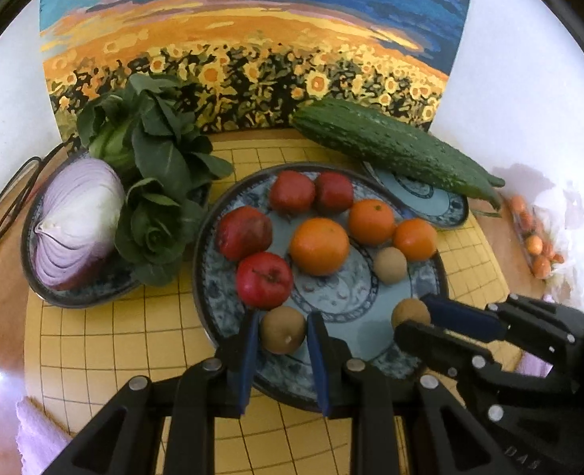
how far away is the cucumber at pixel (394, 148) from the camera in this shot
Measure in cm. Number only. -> 18.9
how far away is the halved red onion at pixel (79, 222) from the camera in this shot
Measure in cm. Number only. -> 9.5
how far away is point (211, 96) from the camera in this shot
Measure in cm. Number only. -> 20.0
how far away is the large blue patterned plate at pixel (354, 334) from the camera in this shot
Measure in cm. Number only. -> 13.7
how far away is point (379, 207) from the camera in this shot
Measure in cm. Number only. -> 16.0
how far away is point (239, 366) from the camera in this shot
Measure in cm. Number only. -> 7.4
